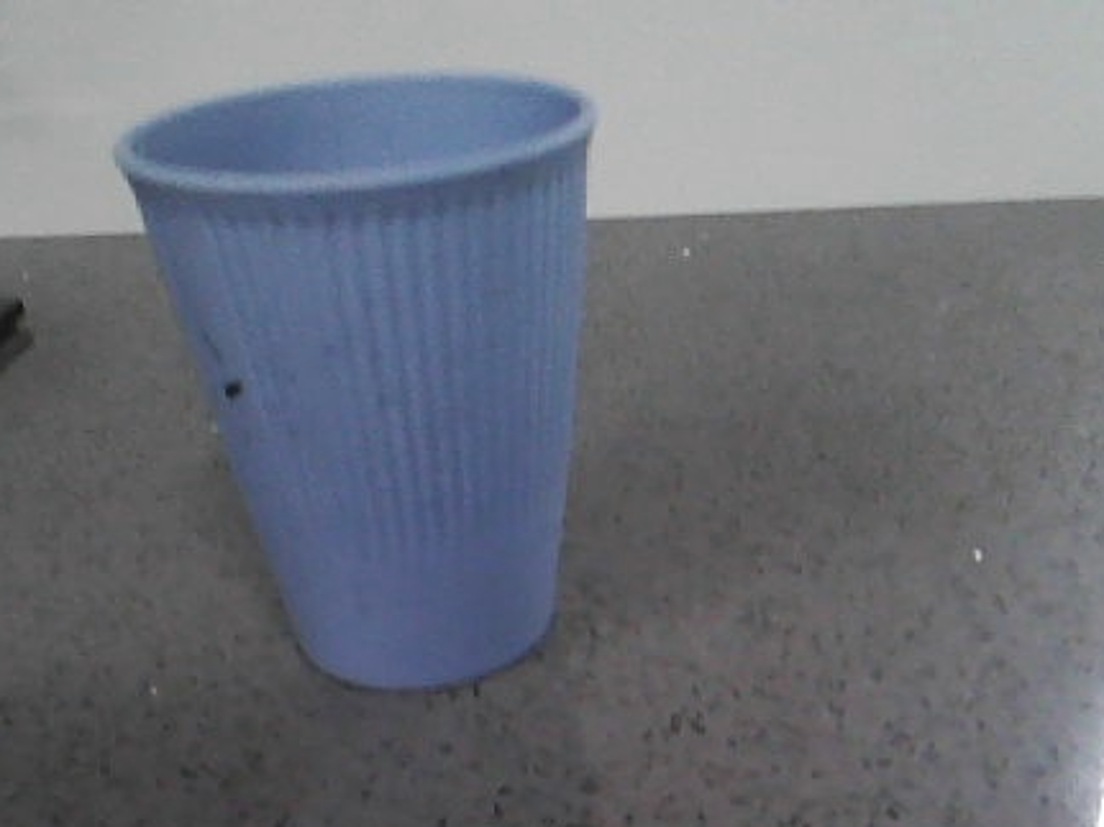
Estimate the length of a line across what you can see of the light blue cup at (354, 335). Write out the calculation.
Actual size ~ 12.0 cm
Opposite edges: (354, 80), (354, 679)
Size in pixels = 679 - 80 = 599 px
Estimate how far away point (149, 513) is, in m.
0.324
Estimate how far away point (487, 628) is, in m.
0.251
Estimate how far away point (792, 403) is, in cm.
35.8
